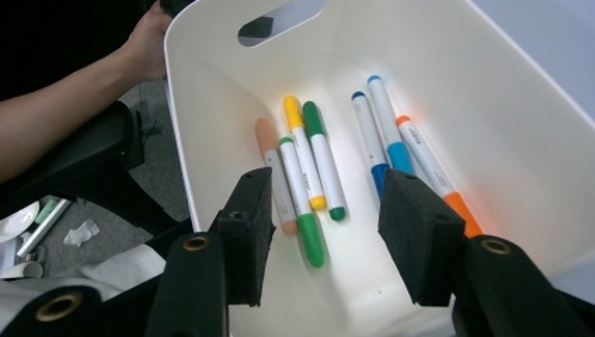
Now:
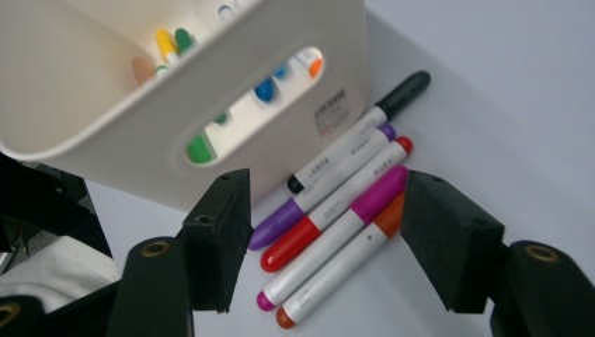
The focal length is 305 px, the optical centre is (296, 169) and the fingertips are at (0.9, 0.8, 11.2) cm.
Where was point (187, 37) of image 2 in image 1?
[315, 113]
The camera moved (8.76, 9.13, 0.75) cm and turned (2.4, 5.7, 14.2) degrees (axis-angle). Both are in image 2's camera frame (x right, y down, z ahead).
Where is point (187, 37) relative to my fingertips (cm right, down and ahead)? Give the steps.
Match in image 1: (315, 113)
Lens distortion: small
Without the rotation = (315, 113) rotated by (-2.4, -5.7, -14.2) degrees = (272, 127)
Disparity in y = 127 - 37 = 90 px
Pixels from centre = 127 - 169 = -42 px
Depth = (focal length * move down - pixels from centre * move ahead) / disparity = (305 * 9.13 - (-42) * 0.75) / 90 = (2784.65 - (-31.5)) / 90 = 2816.15 / 90 = 31.3 cm
Right of the camera ≈ -11.3 cm
Down from the camera ≈ -13.7 cm
Offset = (right, down, depth) - fingertips = (-11.3, -13.7, 31.3) - (0.9, 0.8, 11.2) = (-12.2, -14.5, 20.1) cm
Between the fingers? no
